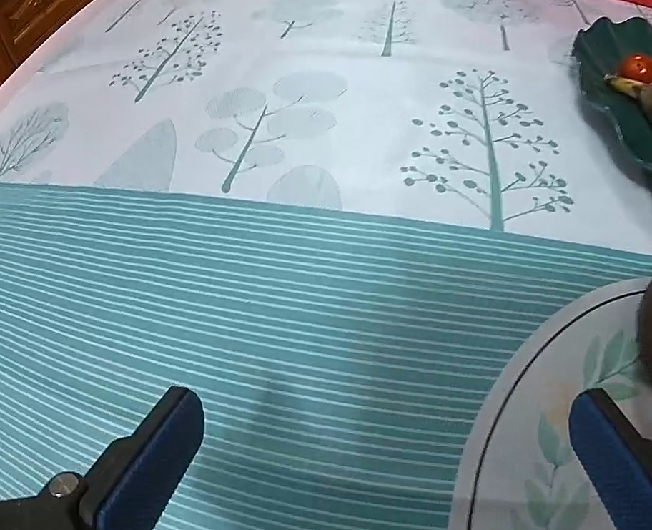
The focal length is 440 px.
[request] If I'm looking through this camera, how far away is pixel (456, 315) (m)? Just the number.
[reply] 0.161
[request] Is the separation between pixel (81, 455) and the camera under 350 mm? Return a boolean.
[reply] True
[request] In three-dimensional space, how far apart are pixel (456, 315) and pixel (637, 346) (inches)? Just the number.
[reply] 3.1
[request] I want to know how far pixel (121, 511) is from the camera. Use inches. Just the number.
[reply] 2.8
